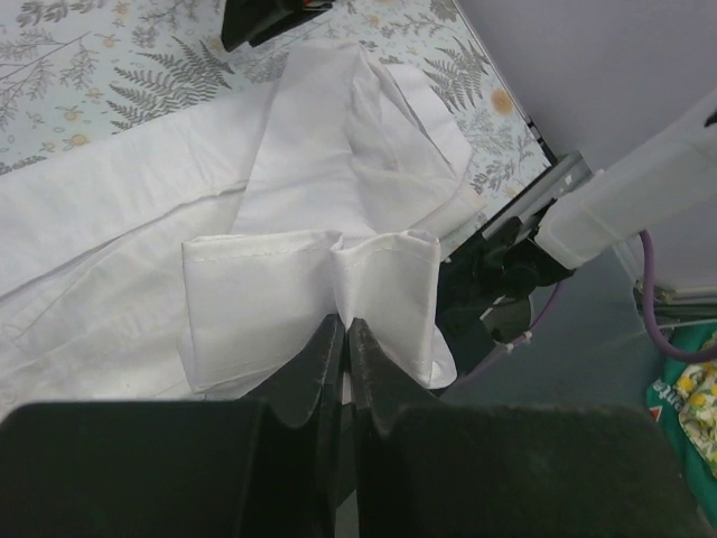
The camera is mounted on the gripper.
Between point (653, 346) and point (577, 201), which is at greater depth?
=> Point (653, 346) is more distant.
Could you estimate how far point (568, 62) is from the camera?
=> Roughly 24.9 in.
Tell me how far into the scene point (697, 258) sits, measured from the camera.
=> Approximately 26.0 in.
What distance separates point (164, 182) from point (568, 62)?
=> The distance is about 22.9 in.
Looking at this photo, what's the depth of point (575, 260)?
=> The depth is 17.1 in.
